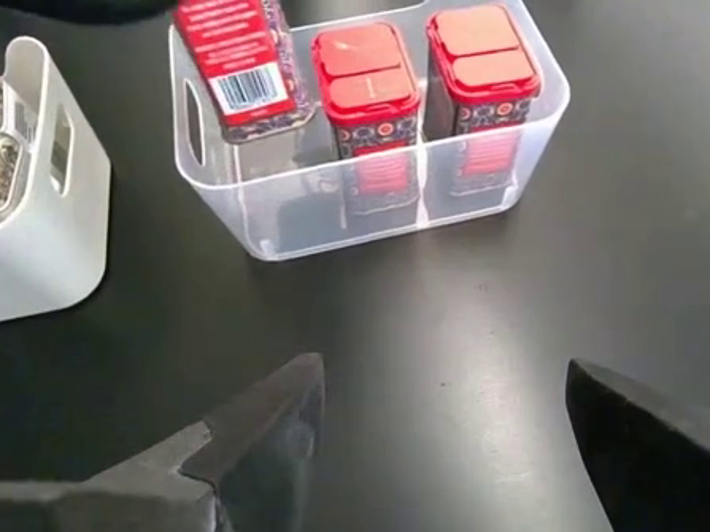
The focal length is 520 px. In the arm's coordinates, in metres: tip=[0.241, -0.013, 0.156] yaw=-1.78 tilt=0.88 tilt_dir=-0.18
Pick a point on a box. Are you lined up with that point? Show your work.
Box: at (237, 65)
Spot straight below the gripper: (434, 491)
Gap right in the image ≈ -0.085 m
Gap up in the image ≈ 0.161 m
Image right, in the arm's axes = (cos(yaw), sin(yaw)) = (cos(-1.78), sin(-1.78)) = (-0.208, -0.978)
Image up, in the arm's axes = (-sin(yaw), cos(yaw)) = (0.978, -0.208)
Move = gap right × image right + gap up × image up = -0.085 × (-0.208, -0.978) + 0.161 × (0.978, -0.208) = (0.175, 0.050) m
Goal = tip + move = (0.241, -0.013) + (0.175, 0.050) = (0.416, 0.037) m
Distance to move = √(0.175² + 0.050²) = 0.182 m
Lined up (within 0.02 m)? 0.182 ≥ 0.02, so no
